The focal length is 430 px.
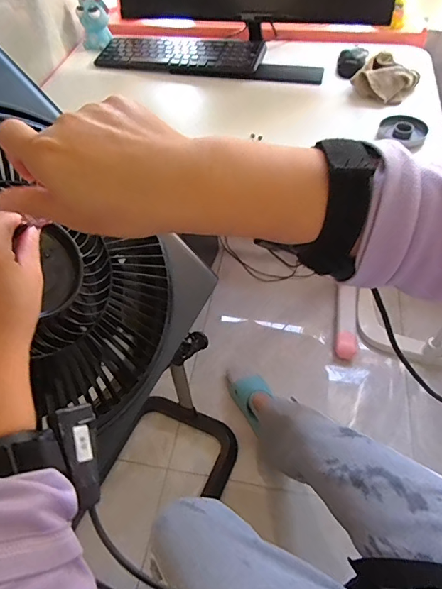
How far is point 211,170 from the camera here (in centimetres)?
21.4

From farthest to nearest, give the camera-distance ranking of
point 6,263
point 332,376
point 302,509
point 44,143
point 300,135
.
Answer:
point 332,376, point 302,509, point 300,135, point 6,263, point 44,143

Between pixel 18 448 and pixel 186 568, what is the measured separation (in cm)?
39.0

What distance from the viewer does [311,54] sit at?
3.048ft

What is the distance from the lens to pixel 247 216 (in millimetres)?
219

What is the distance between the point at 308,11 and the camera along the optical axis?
141.8cm

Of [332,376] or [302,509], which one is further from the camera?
[332,376]

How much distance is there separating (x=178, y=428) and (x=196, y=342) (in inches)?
18.54

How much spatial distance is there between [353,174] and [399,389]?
1.078 meters

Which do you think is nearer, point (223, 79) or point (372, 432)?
point (223, 79)

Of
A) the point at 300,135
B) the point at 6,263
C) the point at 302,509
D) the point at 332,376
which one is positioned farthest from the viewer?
the point at 332,376

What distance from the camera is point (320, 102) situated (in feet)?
2.808

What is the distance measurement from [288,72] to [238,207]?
0.786 meters

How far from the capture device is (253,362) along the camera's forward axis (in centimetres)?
128.0

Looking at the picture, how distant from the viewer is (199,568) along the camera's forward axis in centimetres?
54.2

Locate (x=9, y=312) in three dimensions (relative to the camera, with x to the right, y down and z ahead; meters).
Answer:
(-0.143, 0.012, 0.290)

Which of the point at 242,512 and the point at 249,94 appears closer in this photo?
the point at 249,94

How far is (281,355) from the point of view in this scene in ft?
4.177

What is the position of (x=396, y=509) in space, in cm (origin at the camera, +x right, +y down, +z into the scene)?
(22.5, 27.5, 55.0)

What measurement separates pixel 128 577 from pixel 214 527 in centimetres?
47.7

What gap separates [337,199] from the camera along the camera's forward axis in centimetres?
22.4

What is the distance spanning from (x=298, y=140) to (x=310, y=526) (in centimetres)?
86.8

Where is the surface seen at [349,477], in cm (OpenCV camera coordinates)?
(18.3, 26.2, 61.5)
